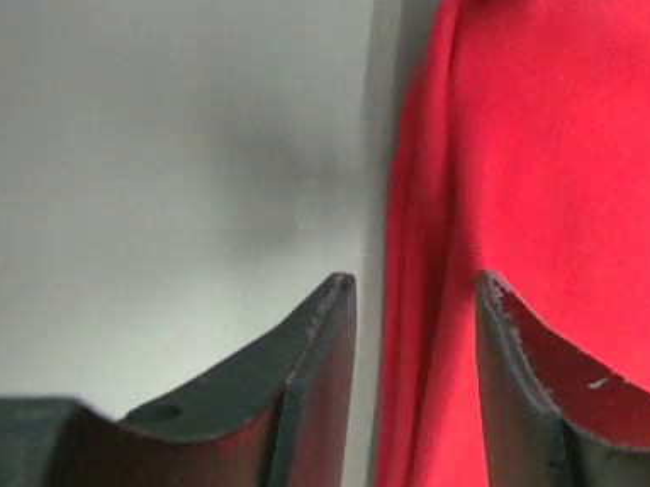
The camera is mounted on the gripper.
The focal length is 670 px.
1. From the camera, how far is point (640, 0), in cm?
15.4
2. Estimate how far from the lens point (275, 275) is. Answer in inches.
6.8
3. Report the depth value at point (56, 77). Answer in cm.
13.7
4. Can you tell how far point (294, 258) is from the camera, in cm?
17.2
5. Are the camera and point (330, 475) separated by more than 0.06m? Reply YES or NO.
YES
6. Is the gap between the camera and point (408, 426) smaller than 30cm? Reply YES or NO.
YES
